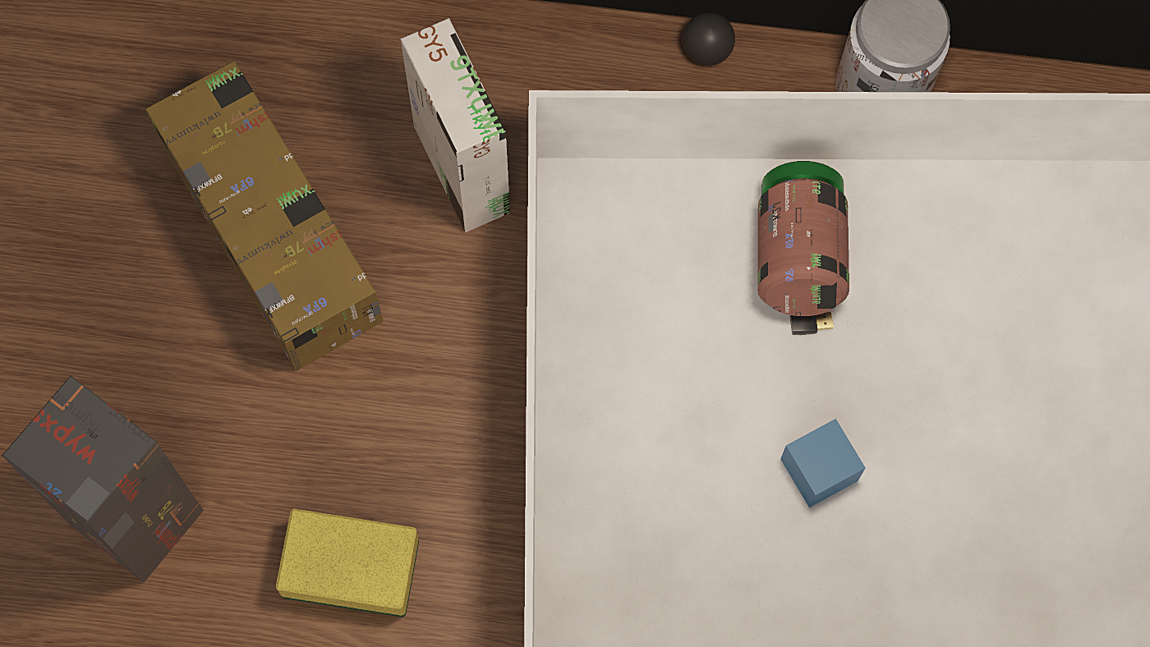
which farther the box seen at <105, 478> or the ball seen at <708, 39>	the ball
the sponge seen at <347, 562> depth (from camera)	1.58 metres
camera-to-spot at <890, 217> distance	1.69 metres
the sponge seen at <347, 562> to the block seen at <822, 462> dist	0.34 metres
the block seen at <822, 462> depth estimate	1.60 metres
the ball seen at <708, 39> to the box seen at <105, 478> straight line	0.57 metres
